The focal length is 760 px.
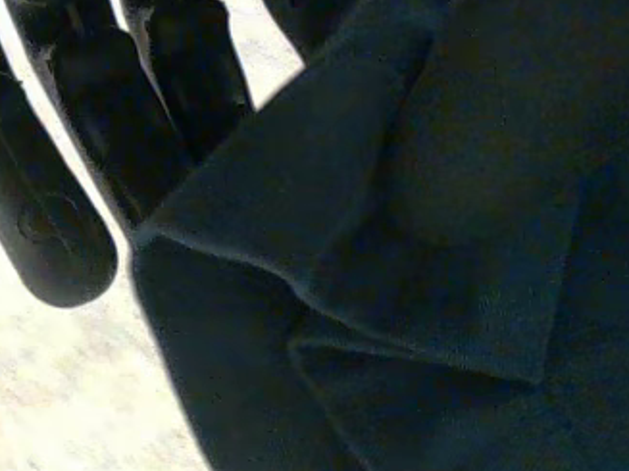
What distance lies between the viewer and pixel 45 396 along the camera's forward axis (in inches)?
19.87

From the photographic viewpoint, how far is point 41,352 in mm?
504

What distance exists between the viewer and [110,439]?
51.1cm

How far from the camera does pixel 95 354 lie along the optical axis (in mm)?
510

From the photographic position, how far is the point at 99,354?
510 mm

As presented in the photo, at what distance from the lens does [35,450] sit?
1.653ft

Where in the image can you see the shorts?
(574, 398)

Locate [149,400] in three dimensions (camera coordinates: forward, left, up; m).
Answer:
(0.515, 0.116, -0.116)

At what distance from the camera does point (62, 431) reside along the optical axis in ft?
1.661

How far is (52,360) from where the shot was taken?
0.506 m
